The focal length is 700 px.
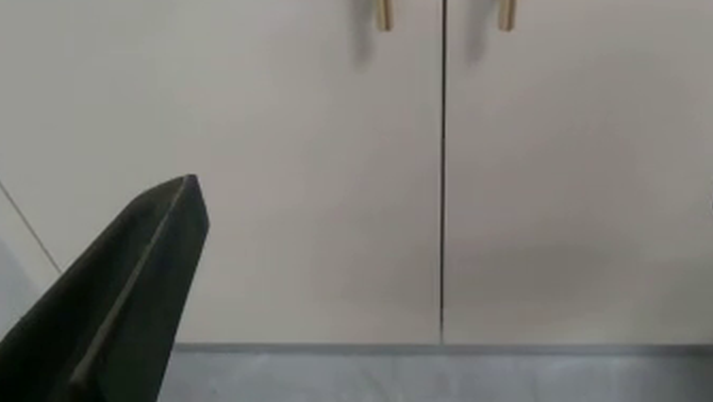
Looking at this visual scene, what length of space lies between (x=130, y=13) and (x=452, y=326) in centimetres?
45.7

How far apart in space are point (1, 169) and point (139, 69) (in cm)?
17.3

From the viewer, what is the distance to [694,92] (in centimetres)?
50.5

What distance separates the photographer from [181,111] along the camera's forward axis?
538 millimetres

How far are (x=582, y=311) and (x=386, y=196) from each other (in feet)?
0.907

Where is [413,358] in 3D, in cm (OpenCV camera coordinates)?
(7.4, 20.0, 87.7)

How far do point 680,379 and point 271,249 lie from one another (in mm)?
543

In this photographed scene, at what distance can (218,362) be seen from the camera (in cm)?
88.8

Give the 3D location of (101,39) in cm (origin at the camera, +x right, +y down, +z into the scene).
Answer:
(-17.3, -11.0, 49.4)

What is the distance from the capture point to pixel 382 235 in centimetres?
64.0

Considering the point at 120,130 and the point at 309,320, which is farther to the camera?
the point at 309,320

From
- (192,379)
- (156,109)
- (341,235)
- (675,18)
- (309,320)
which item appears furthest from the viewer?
(192,379)

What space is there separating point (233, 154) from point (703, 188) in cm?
39.8

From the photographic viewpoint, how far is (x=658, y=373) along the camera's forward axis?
0.841 m

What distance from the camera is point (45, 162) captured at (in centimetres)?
58.5

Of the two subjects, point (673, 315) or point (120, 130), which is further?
point (673, 315)

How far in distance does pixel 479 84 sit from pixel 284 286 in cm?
30.5

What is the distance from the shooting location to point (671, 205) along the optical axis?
23.47 inches

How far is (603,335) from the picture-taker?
0.755 m

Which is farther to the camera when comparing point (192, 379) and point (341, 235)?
point (192, 379)

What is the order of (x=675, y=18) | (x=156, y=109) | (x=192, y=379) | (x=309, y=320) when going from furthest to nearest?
(x=192, y=379), (x=309, y=320), (x=156, y=109), (x=675, y=18)

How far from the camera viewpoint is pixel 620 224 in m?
0.619

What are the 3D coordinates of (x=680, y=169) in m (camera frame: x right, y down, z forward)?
(0.271, -0.027, 0.565)
